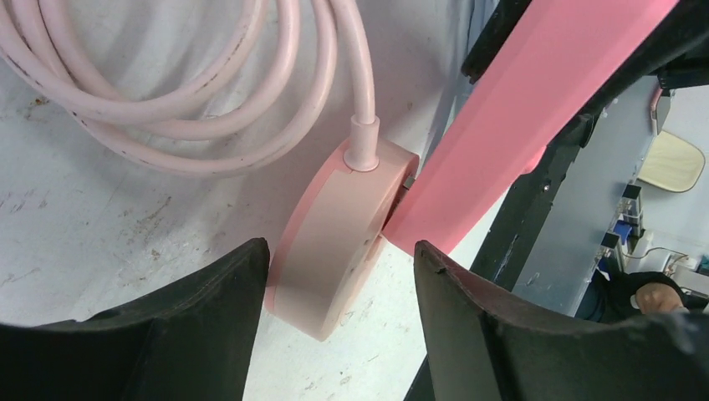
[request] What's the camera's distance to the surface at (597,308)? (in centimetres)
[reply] 101 cm
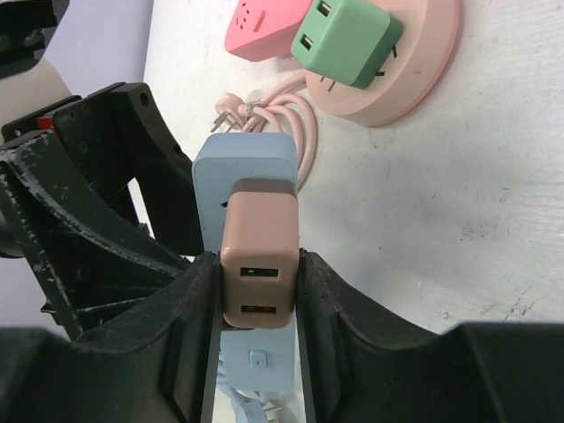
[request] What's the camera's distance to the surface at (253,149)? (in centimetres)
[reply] 16 cm
